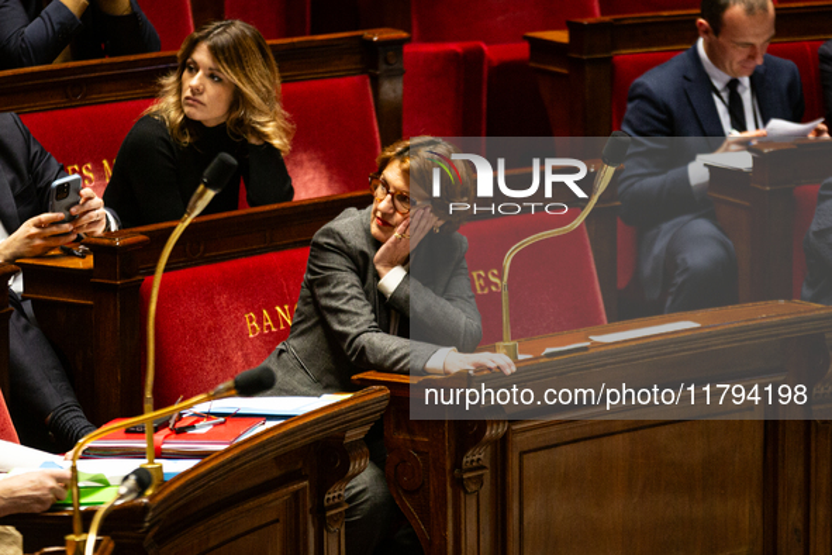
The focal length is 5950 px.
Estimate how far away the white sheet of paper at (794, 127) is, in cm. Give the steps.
Endpoints: (766, 124), (821, 123)
Physical span ≈ 13.4 cm
Span in the image = sqrt((821 - 766)^2 + (124 - 123)^2) = 55 px
Distance = focal length * physical span / span in the image = 5950 * 13.4 / 55 = 1449.6 cm
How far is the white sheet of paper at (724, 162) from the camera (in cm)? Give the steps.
Endpoints: (697, 155), (752, 162)
Physical span ≈ 13.9 cm
Span in the image = sqrt((752 - 697)^2 + (162 - 155)^2) = 55 px
Distance = focal length * physical span / span in the image = 5950 * 13.9 / 55 = 1503.7 cm
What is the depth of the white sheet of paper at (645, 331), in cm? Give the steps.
Endpoints: (592, 341), (697, 323)
Physical span ≈ 24.5 cm
Span in the image = sqrt((697 - 592)^2 + (341 - 323)^2) = 107 px
Distance = focal length * physical span / span in the image = 5950 * 24.5 / 107 = 1362.4 cm
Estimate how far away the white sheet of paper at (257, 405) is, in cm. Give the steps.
Endpoints: (183, 413), (350, 394)
Physical span ≈ 37.6 cm
Span in the image = sqrt((350 - 183)^2 + (413 - 394)^2) = 168 px
Distance = focal length * physical span / span in the image = 5950 * 37.6 / 168 = 1331.7 cm
